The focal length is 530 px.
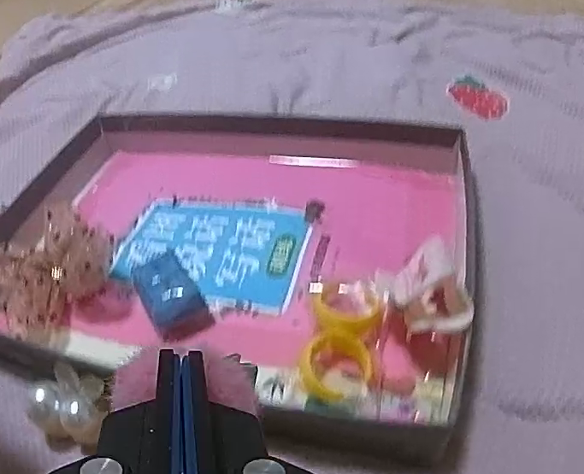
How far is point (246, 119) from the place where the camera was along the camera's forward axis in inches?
15.79

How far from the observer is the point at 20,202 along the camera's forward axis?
0.35 m

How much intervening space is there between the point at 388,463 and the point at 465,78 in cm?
37.1

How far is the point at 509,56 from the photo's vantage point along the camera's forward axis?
1.637 ft

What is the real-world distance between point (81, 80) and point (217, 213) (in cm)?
30.5

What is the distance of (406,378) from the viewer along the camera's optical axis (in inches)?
10.25

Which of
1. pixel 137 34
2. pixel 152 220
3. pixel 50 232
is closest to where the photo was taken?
pixel 50 232

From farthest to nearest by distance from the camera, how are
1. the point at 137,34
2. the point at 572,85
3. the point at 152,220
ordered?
the point at 137,34 → the point at 572,85 → the point at 152,220

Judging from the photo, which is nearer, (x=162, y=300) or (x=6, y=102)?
(x=162, y=300)

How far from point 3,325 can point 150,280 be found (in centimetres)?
11.2

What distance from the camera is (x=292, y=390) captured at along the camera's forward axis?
261 millimetres

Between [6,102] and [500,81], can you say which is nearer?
[500,81]

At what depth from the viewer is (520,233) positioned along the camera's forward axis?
32.1cm

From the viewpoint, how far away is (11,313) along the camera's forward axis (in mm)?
279

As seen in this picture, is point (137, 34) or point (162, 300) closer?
point (162, 300)

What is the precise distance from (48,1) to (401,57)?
821 mm

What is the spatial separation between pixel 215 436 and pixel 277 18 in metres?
0.60

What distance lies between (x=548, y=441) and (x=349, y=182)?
0.741 ft

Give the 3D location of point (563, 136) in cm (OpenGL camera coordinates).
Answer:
(22.9, 8.1, -39.0)

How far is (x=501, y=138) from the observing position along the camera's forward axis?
394mm

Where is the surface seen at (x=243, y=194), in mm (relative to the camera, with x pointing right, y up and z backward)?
(-35, 31, -382)

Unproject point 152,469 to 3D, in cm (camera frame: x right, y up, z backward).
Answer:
(-2.2, -4.0, -8.1)

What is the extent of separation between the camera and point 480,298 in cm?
29.0
